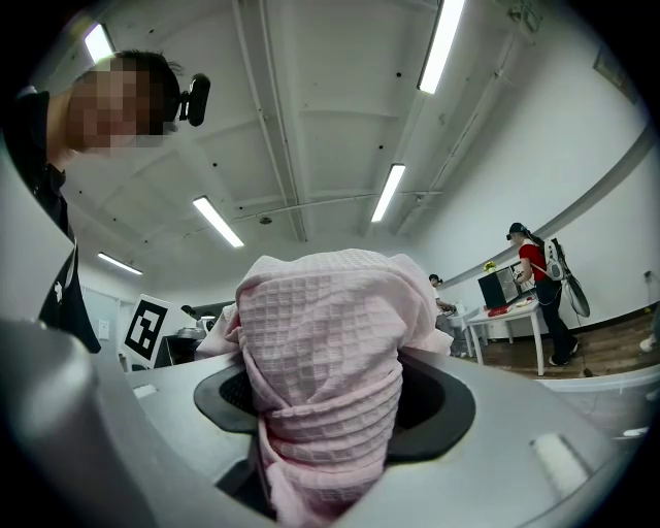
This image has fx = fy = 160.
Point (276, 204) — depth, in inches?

104.3in

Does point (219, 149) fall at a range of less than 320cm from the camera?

Yes

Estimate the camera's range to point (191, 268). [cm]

311.9cm

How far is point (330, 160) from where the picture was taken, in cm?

200.4cm

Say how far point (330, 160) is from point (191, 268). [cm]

399.6cm

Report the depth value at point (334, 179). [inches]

92.7in

